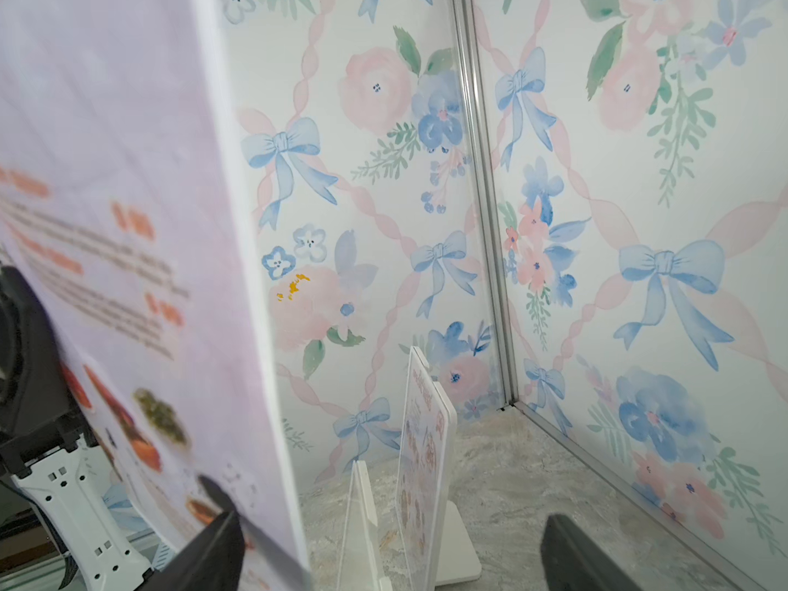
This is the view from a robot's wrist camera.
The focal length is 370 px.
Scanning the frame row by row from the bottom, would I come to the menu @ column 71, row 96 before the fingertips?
No.
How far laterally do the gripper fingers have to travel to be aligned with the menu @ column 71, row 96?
The horizontal offset in the image from the tool tip to the menu @ column 71, row 96 is 0.049m left.
